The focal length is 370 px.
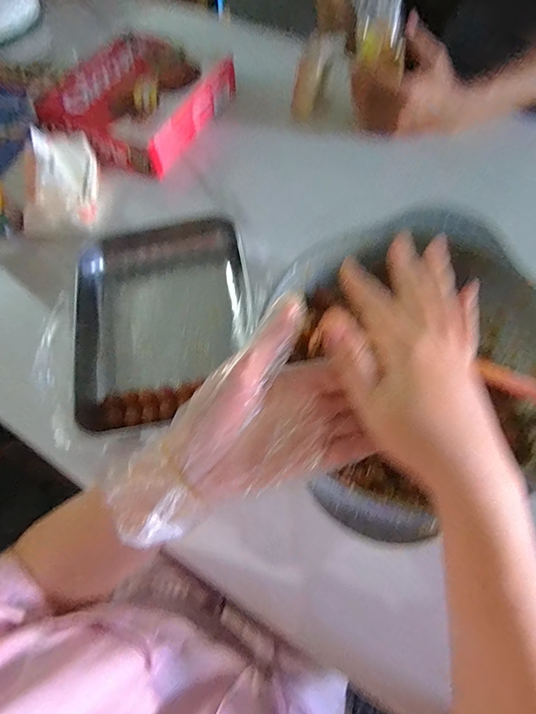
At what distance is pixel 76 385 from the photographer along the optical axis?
1.264 feet

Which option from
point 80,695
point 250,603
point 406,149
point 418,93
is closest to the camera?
point 80,695

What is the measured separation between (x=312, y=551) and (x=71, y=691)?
0.669 ft

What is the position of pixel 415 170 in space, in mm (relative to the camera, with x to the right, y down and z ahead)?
(241, -305, 607)

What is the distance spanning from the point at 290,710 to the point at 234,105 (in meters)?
0.846

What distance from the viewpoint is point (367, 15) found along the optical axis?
51.8 cm

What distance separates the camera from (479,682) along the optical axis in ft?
0.765

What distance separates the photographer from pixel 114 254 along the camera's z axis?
46.7cm

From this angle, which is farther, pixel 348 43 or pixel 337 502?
pixel 348 43

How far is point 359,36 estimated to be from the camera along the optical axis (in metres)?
0.535

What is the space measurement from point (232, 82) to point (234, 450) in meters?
0.646

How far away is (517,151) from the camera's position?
0.583 metres

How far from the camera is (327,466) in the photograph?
24.7 cm

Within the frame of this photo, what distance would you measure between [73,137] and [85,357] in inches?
14.34

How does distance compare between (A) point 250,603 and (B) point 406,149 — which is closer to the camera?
(A) point 250,603

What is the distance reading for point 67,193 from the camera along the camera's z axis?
49.3 centimetres

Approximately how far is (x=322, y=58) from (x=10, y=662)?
748 mm

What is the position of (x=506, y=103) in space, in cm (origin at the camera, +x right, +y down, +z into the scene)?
(36.1, -38.3, 56.1)

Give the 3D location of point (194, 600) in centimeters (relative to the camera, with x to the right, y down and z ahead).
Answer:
(-9.0, 29.8, 45.3)

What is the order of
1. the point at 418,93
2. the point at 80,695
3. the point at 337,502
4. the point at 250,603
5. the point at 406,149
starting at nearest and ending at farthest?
the point at 80,695 < the point at 337,502 < the point at 250,603 < the point at 418,93 < the point at 406,149

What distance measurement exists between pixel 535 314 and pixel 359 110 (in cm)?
40.7

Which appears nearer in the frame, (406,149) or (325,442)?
(325,442)

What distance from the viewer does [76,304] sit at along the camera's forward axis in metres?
0.420
